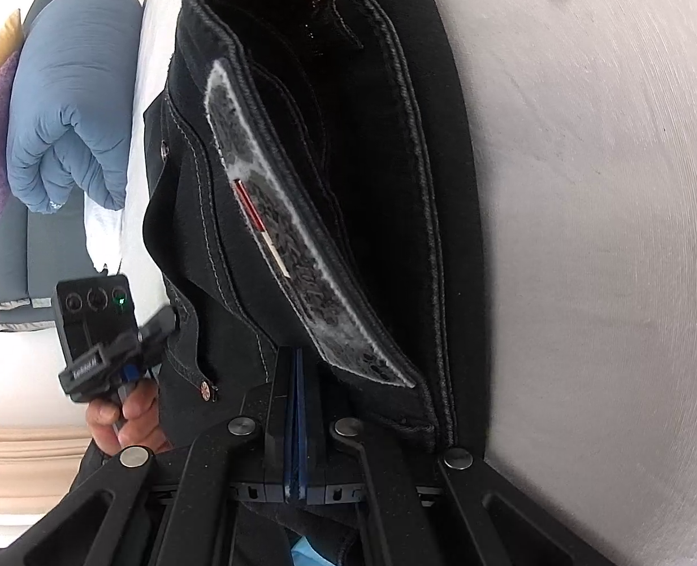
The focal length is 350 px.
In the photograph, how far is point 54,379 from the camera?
4.460 ft

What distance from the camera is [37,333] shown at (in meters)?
1.29

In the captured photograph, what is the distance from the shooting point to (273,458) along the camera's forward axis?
74 mm

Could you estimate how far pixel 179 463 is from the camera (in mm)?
70

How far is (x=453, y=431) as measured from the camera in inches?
3.54

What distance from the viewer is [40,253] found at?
4.034ft

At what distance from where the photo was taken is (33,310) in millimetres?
1218

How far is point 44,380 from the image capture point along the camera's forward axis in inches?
51.76

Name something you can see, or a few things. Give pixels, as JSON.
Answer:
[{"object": "bed", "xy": [594, 184]}, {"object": "blue duvet", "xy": [68, 100]}]
